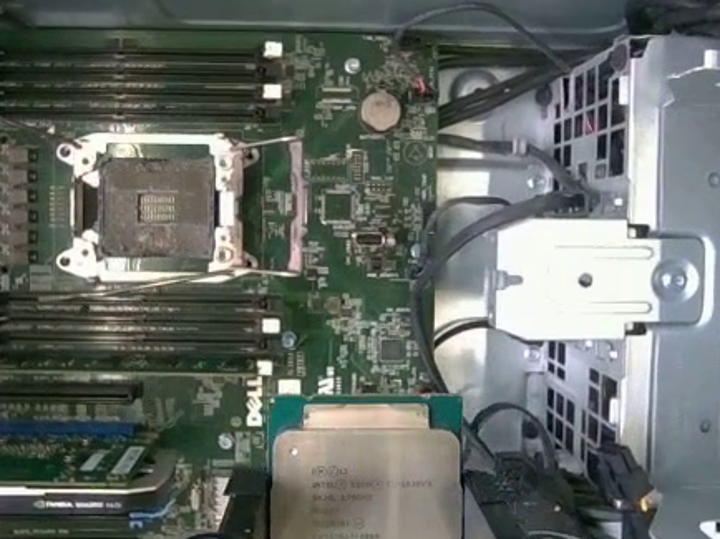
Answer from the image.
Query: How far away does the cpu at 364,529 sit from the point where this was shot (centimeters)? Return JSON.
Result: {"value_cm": 14.7}
